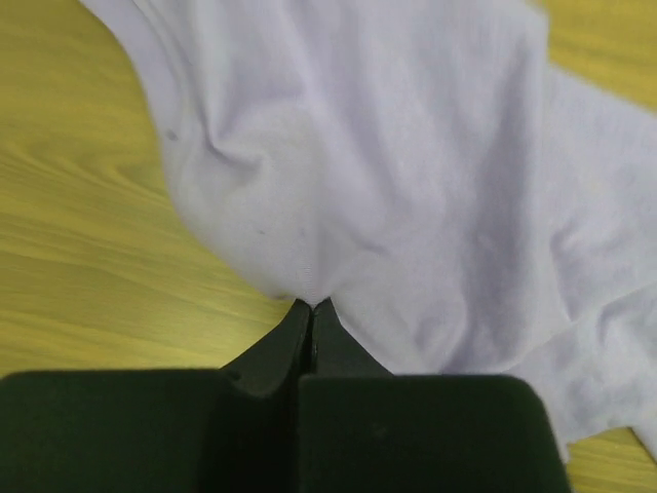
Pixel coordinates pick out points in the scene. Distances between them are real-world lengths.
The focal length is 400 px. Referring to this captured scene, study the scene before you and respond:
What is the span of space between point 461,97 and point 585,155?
0.247 ft

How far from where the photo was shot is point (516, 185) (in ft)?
0.652

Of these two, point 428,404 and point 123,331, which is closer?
point 428,404

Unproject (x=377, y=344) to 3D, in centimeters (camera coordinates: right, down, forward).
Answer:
(2.4, 4.9, 21.1)

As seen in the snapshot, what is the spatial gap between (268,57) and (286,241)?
92 mm

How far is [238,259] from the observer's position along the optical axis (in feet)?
0.695

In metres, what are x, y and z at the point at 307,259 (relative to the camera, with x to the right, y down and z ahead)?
(-0.012, 0.004, 0.207)

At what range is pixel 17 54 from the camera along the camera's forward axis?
0.209 metres

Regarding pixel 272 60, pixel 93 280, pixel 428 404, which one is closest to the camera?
pixel 428 404

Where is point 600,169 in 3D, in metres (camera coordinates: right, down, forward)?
(0.142, -0.043, 0.211)

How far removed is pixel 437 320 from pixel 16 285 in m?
0.229

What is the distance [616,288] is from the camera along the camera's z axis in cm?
20.6

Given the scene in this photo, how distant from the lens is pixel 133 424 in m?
0.031

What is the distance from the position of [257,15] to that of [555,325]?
0.216m

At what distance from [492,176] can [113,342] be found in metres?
0.221

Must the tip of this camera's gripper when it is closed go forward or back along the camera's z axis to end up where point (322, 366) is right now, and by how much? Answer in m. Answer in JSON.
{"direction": "back", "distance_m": 0.068}

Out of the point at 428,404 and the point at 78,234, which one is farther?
the point at 78,234

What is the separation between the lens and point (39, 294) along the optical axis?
0.218 metres

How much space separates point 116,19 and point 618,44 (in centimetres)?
26.2

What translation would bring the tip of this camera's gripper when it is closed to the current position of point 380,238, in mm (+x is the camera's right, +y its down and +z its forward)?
(32, -25, 58)

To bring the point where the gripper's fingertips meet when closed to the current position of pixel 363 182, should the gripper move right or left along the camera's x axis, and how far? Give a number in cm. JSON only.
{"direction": "right", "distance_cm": 2.3}

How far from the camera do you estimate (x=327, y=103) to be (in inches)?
7.87

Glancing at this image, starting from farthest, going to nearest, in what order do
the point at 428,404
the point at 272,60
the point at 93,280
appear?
the point at 93,280
the point at 272,60
the point at 428,404

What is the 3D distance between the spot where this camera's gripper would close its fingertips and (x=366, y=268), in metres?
0.066

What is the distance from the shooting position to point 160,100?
0.204 metres

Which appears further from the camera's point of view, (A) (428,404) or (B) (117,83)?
(B) (117,83)

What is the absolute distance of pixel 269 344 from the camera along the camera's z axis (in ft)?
0.312
